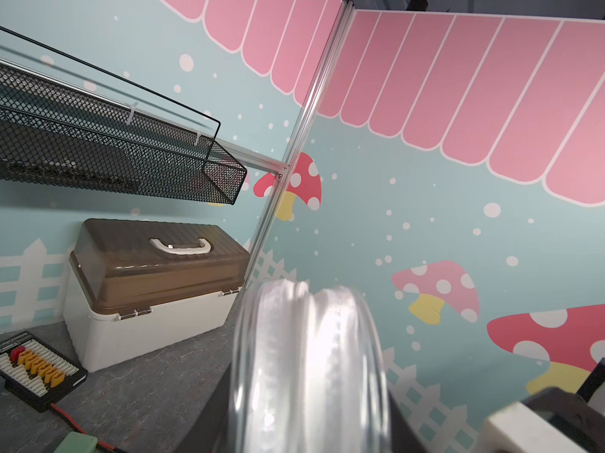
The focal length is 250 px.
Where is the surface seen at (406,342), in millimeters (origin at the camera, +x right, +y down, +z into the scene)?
(267, 279, 665)

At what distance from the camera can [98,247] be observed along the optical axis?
43.3 centimetres

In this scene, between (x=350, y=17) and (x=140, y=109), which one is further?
(x=350, y=17)

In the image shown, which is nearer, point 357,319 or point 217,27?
point 357,319

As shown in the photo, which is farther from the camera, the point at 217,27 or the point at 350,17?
the point at 350,17

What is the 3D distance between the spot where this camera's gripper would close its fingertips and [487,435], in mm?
79

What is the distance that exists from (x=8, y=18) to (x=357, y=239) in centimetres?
76.5

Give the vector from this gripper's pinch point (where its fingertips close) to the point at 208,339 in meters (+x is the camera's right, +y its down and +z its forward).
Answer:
(-0.236, 0.220, 0.549)

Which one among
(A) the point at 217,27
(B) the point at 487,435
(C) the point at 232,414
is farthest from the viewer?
(A) the point at 217,27

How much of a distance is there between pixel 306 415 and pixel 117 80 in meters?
0.598

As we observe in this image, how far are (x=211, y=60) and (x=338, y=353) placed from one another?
26.36 inches

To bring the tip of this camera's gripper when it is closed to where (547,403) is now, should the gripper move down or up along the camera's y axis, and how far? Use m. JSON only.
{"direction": "down", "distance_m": 0.019}

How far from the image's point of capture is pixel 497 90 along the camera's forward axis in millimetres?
577

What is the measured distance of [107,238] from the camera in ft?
1.502

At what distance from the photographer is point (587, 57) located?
49.9 cm

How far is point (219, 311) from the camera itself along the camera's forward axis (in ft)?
2.134

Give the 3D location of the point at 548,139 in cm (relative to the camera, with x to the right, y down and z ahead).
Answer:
(50.9, -16.9, 52.7)

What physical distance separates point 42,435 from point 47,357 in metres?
0.119

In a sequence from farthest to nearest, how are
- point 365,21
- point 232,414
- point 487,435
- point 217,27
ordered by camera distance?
point 365,21
point 217,27
point 487,435
point 232,414

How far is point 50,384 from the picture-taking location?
40.9cm

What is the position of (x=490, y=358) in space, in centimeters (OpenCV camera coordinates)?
(41.1, 27.1, 56.8)

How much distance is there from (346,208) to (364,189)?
2.87 inches

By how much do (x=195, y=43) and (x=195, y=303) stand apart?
529 mm

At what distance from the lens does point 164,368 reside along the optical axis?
52.9cm

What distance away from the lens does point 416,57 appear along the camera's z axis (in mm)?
677

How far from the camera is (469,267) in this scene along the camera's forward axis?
594 millimetres

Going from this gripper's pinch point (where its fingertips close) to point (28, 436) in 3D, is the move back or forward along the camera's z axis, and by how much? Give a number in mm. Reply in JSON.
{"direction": "forward", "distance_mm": 262}
